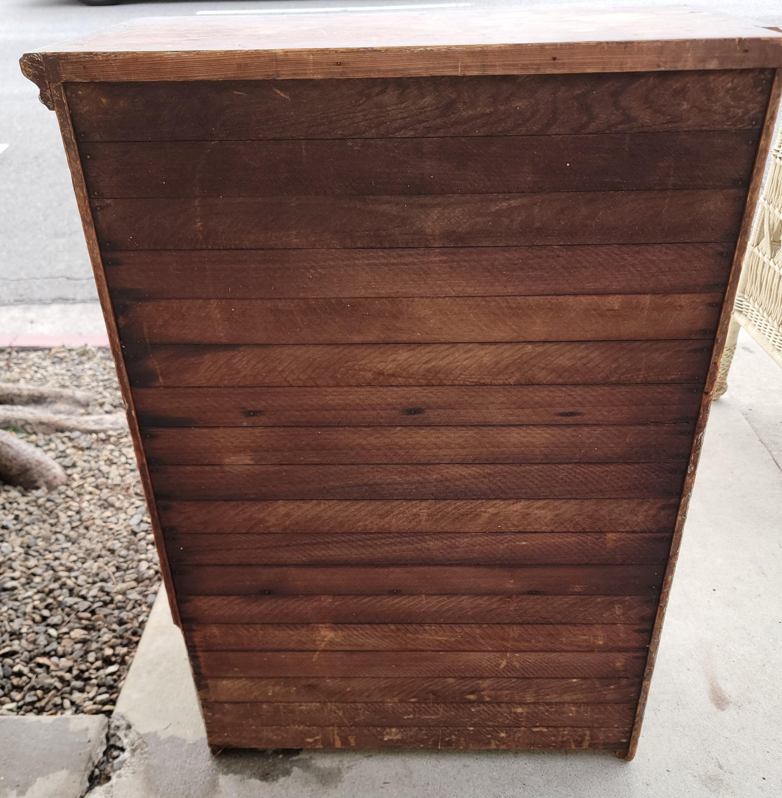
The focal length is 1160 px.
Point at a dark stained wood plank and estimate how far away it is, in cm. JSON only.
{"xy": [415, 107], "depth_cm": 145.8}
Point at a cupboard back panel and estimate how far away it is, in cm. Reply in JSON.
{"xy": [419, 381], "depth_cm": 163.6}
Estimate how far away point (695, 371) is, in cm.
161.6
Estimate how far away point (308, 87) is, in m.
1.450
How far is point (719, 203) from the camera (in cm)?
150.5
